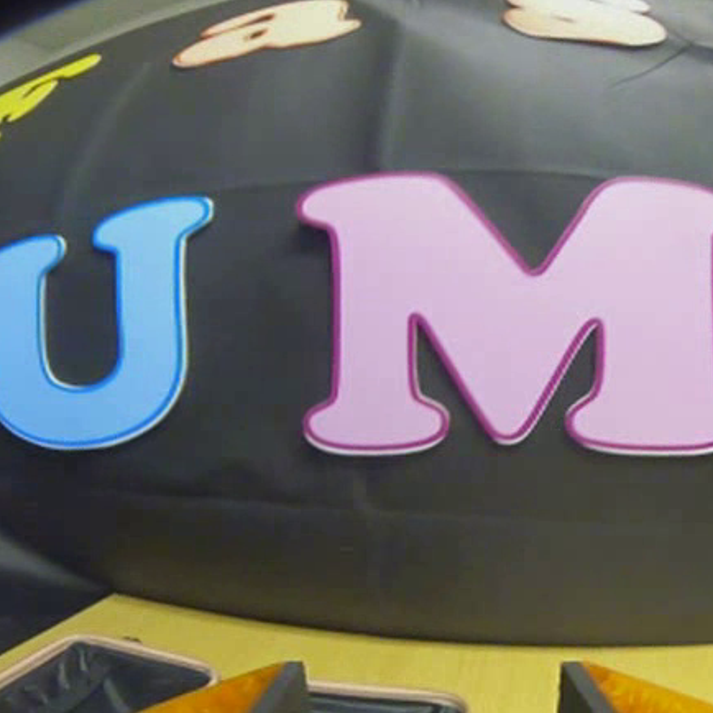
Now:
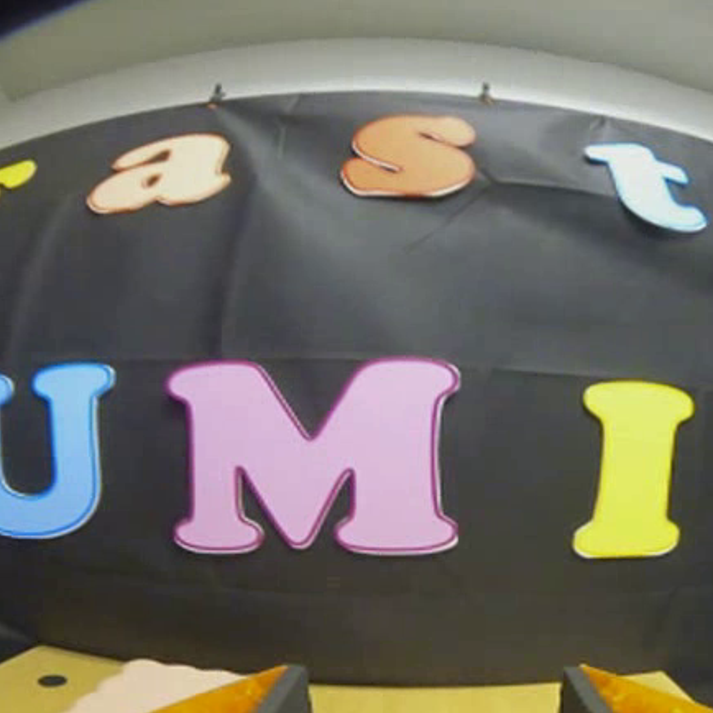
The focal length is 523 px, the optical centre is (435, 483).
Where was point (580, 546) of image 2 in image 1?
out of view
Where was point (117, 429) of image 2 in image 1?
[215, 279]
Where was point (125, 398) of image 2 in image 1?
[229, 236]
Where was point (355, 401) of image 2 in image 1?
[601, 224]
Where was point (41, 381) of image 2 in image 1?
[106, 231]
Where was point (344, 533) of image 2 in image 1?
[580, 420]
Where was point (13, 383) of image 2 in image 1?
[67, 242]
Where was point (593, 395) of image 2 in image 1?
out of view
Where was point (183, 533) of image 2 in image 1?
[318, 424]
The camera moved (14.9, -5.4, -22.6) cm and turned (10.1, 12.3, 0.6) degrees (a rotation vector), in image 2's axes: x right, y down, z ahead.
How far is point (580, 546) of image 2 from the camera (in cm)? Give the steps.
Same point in image 1: out of view, so can't triangulate
Estimated depth ≈ 70.8 cm
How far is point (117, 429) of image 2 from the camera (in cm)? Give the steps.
Same point in image 1: (215, 279)
Lens distortion: too large to triangulate
Estimated depth ≈ 62.3 cm
